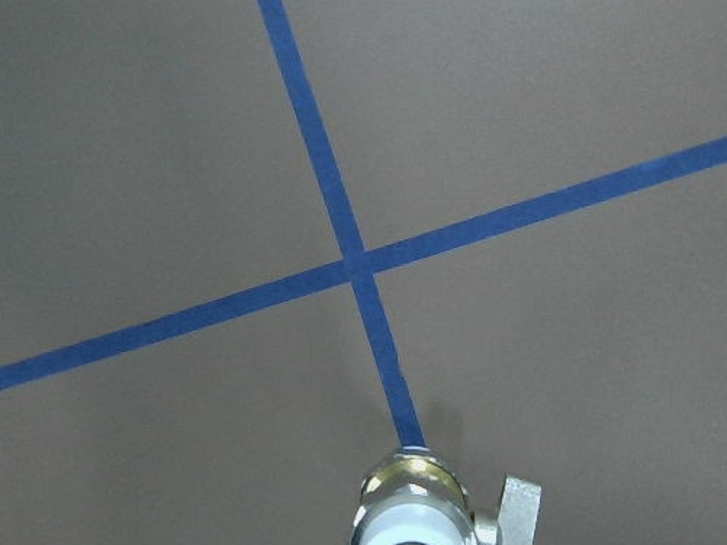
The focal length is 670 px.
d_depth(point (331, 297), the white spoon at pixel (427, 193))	no white spoon in this image
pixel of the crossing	(356, 265)
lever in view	true
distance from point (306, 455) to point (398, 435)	4.1 cm
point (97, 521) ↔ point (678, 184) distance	29.1 cm
